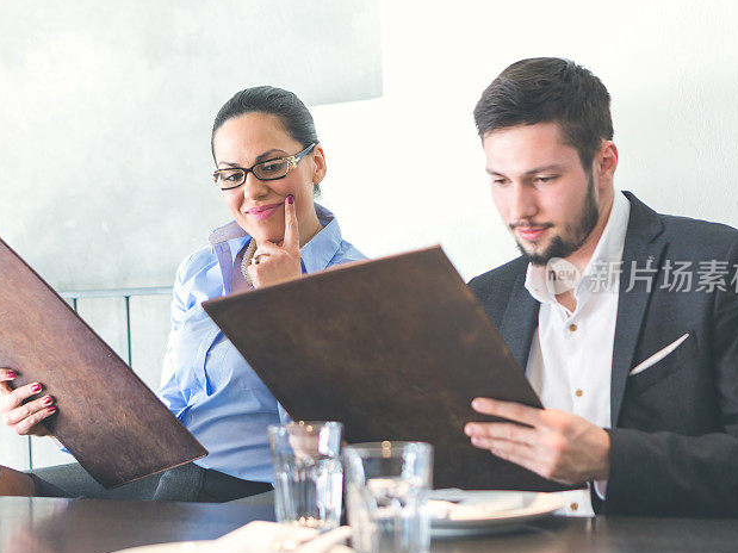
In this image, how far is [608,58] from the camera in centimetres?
230

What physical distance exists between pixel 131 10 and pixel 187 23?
0.99 feet

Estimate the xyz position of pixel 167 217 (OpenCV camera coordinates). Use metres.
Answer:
(-0.83, -0.24, 4.18)

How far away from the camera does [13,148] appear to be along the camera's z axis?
459cm

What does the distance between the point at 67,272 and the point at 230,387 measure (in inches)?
105

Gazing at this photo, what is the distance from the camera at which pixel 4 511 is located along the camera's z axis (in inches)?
52.3

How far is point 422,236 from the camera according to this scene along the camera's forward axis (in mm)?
2553

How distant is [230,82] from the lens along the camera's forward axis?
4041mm

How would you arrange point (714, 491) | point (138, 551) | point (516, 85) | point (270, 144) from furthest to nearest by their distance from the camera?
point (270, 144)
point (516, 85)
point (714, 491)
point (138, 551)

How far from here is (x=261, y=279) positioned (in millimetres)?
1937

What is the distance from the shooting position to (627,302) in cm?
162

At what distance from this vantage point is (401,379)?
1.18m

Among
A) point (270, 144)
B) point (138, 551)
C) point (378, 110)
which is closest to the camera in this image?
point (138, 551)

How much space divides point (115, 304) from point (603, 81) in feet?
8.56

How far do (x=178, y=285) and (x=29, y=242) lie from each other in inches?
102

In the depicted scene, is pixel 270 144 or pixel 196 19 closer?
pixel 270 144

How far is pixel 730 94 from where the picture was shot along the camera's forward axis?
2.19 metres

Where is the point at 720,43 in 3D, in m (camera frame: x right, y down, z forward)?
(0.74, -0.49, 2.20)

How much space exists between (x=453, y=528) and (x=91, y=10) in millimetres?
3797

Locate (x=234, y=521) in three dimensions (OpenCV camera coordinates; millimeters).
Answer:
(-154, 280, 1166)

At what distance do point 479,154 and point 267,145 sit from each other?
631 mm

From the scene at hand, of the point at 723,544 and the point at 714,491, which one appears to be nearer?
the point at 723,544
